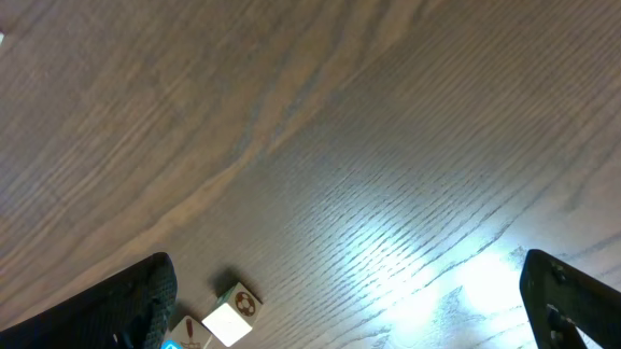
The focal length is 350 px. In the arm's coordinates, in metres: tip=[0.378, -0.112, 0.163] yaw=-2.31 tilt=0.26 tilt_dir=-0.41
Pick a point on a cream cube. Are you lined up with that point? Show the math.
Cream cube: at (230, 320)
Spot straight below the gripper: (362, 157)
Offset right in the image ≈ -0.101 m
Offset up in the image ≈ -0.128 m
Image right, in the arm's axes = (cos(yaw), sin(yaw)) = (cos(-2.31), sin(-2.31)) = (-0.674, -0.739)
Image up, in the arm's axes = (-sin(yaw), cos(yaw)) = (0.739, -0.674)
Move = offset right * image right + offset up * image up = -0.101 * (-0.674, -0.739) + (-0.128) * (0.739, -0.674) = (-0.027, 0.161) m
Target = tip + move = (0.378, -0.112) + (-0.027, 0.161) = (0.351, 0.049) m
Length of the move = sqrt((-0.027)^2 + 0.161^2) = 0.163 m
Lined up (within 0.02 m)? 0.163 >= 0.02, so no
